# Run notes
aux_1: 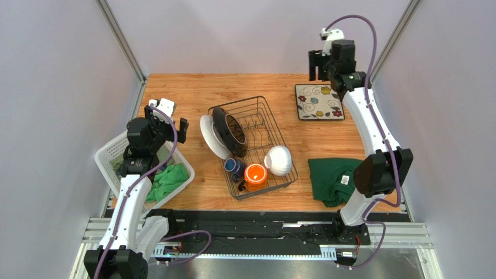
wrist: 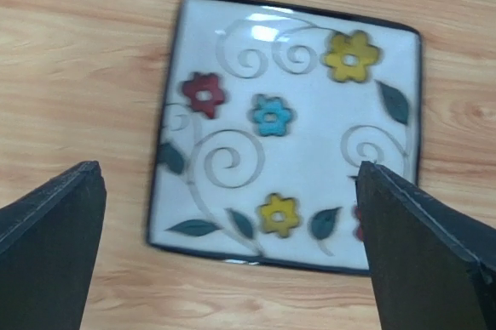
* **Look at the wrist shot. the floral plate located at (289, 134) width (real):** 8.3 inches
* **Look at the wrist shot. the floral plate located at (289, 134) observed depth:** 17.7 inches
